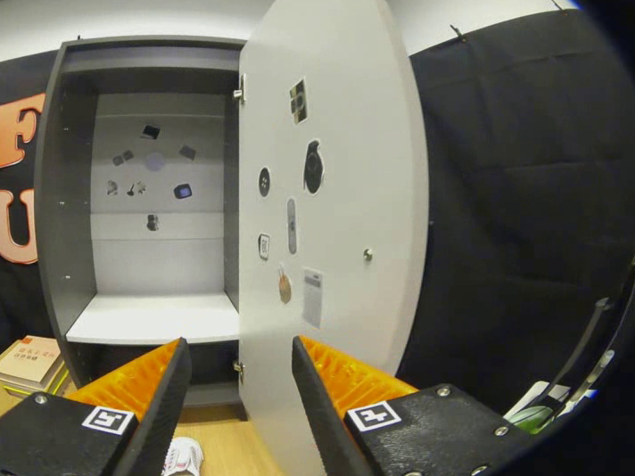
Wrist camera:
What's the range from the camera to the surface at x=357, y=227? Answer in a sentence.
Its depth is about 199 mm.
Which lies at the greater depth: the pale door seen at x=333, y=227 or the grey cabinet seen at x=65, y=209? Answer in a sentence.
The grey cabinet is deeper.
Of the surface at x=354, y=128 and the surface at x=162, y=255, which has the smaller depth? Answer in a sentence.
I'd say the surface at x=354, y=128.
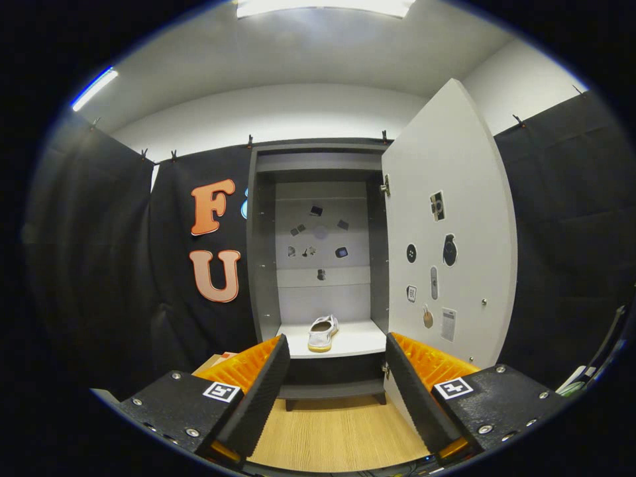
What's the range from the camera to the shoe cabinet seen at x=319, y=258? Answer in a sentence.
Its depth is about 803 mm.
Which lies at the greater depth: the small stickers seen at x=302, y=229 or the shelf seen at x=359, y=339? Answer in a sentence.
The small stickers is deeper.
Of the surface at x=426, y=212 and the open door seen at x=448, y=225, which has the smaller depth? Answer in a sentence.
I'd say the open door seen at x=448, y=225.
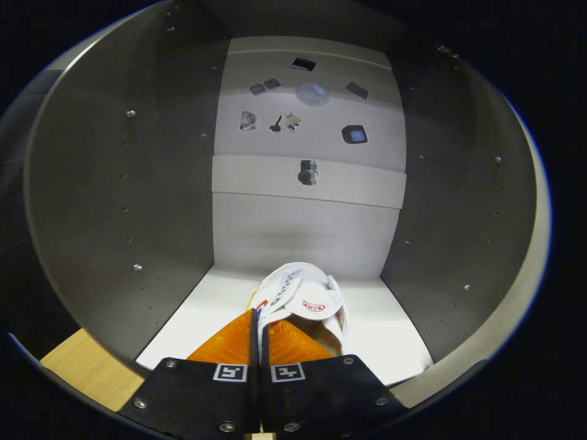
What's the range from the camera to the back panel seen at x=304, y=232? Answer in a sentence.
Its depth is about 347 mm.
Which lies at the greater depth: the surface at x=130, y=189 or the shelf seen at x=206, y=305? Answer in a sentence.
The shelf seen at x=206, y=305 is deeper.
Of the cabinet seen at x=120, y=201 and the surface at x=394, y=219, which has the smaller depth? Answer in a sentence.
I'd say the cabinet seen at x=120, y=201.
